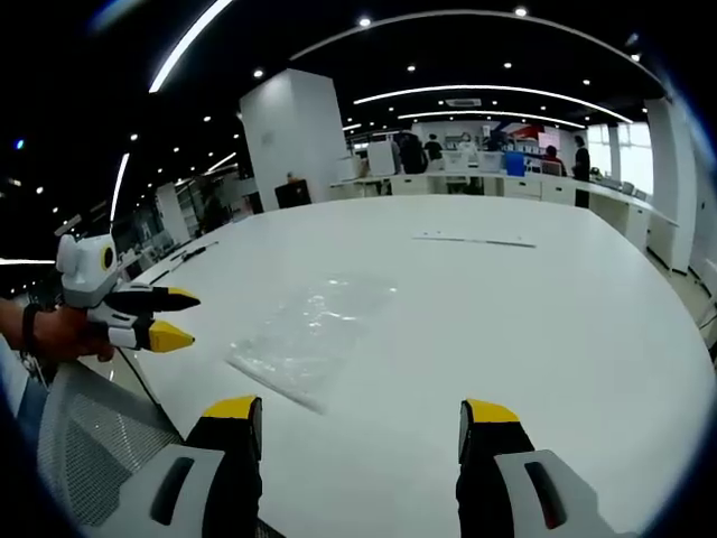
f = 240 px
Going straight from the spot at pixel (517, 212) to the bag seen at (308, 331) covers 0.759 meters.
From the spot at pixel (511, 396) to the spot at pixel (476, 174) it is 2.298 meters.
The vector from the spot at pixel (296, 211) to the spot at pixel (556, 315) has a length of 1.274 meters.
The range from the camera to the bag seen at (308, 331) is 0.312 meters.
The image puts the spot at pixel (483, 147) at a depth of 4.101 meters.
The range from the camera to the spot at pixel (296, 211) is 1.251 meters.
